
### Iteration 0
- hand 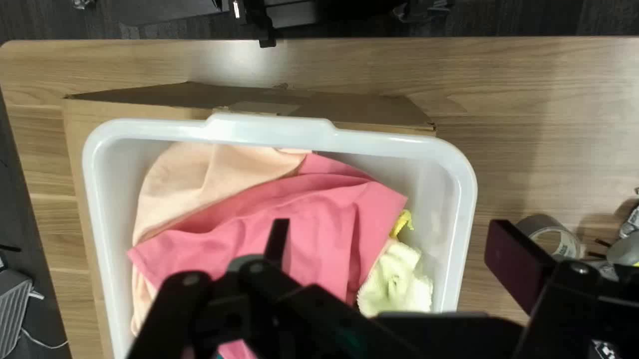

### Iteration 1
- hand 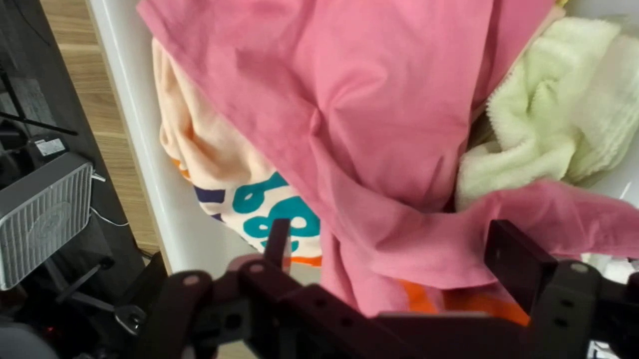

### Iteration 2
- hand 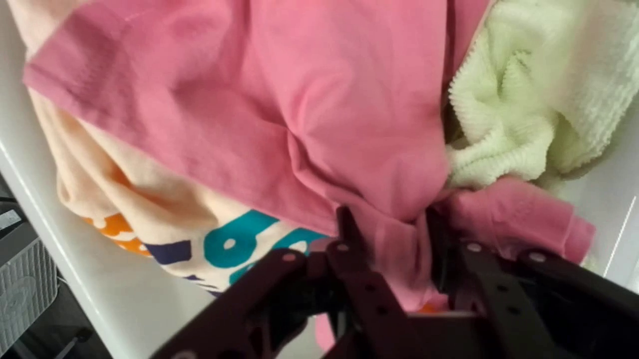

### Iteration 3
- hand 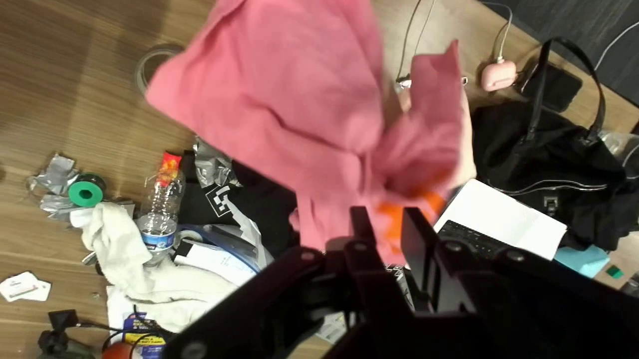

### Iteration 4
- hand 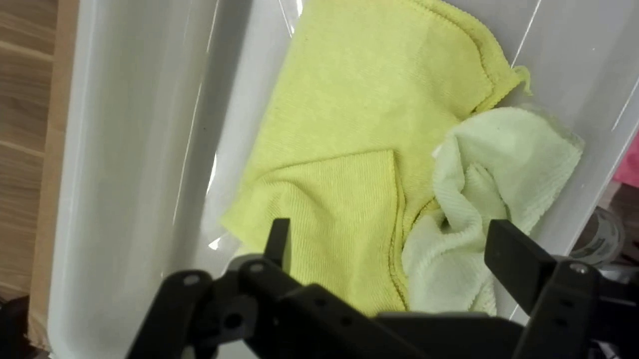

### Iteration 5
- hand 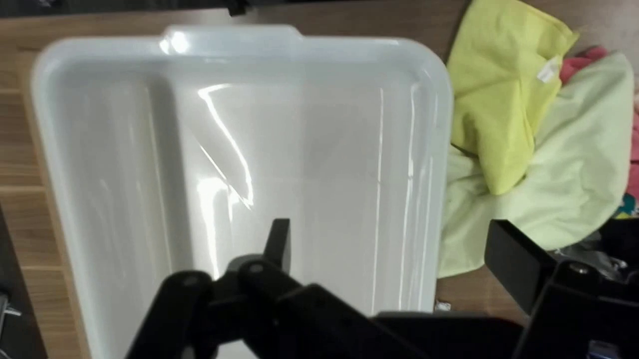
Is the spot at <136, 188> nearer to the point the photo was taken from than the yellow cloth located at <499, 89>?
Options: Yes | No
Yes
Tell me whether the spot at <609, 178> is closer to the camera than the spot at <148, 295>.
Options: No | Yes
No
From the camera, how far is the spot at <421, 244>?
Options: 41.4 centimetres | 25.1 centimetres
25.1 centimetres
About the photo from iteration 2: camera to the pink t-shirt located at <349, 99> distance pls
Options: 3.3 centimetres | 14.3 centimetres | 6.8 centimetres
14.3 centimetres
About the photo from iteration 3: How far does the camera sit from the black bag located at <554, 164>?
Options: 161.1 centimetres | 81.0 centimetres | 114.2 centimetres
81.0 centimetres
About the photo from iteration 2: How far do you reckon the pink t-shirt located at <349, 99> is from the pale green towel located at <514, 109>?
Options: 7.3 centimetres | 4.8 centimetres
7.3 centimetres
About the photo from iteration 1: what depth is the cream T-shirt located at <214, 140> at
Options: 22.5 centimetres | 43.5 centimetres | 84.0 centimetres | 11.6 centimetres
22.5 centimetres
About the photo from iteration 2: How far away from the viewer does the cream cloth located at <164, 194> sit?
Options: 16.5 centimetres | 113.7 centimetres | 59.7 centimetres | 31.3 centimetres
16.5 centimetres
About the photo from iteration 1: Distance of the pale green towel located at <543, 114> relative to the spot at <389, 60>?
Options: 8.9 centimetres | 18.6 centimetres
8.9 centimetres
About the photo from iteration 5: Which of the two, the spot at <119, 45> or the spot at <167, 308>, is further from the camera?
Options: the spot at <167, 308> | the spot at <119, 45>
the spot at <119, 45>
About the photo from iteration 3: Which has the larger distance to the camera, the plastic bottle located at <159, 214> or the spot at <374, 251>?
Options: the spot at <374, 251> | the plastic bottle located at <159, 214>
the plastic bottle located at <159, 214>
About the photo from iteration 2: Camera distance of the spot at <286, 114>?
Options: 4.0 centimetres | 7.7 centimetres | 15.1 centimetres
15.1 centimetres
